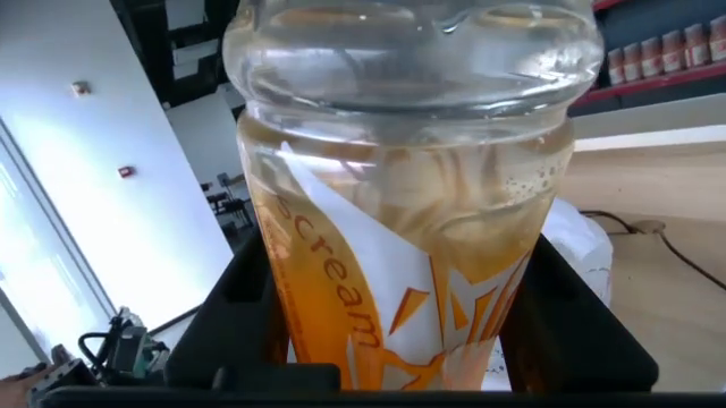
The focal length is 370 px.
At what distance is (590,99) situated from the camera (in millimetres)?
1901

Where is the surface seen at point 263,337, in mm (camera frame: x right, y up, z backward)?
(-20, -26, -74)

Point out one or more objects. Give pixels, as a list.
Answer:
- orange drink bottle (408, 227)

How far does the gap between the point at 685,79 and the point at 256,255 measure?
6.971ft

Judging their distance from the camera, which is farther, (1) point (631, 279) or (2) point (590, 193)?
(2) point (590, 193)

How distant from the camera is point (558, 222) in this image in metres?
0.48

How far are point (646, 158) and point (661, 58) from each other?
1.51m

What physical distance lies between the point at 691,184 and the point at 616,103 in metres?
1.70

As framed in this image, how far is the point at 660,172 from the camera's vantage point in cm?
55.9

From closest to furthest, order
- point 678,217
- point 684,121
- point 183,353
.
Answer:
point 183,353 < point 684,121 < point 678,217

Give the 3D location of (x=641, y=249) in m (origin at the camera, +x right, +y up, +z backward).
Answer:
(0.397, -0.062, -0.529)

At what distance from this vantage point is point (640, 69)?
5.604 feet

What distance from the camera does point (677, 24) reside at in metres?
1.68

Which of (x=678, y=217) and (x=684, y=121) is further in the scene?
(x=678, y=217)

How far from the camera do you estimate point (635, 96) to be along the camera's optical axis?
1843 mm

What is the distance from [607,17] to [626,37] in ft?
0.46

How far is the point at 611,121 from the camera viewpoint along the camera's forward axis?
57.6 centimetres

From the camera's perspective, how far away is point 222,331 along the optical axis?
7.4 centimetres
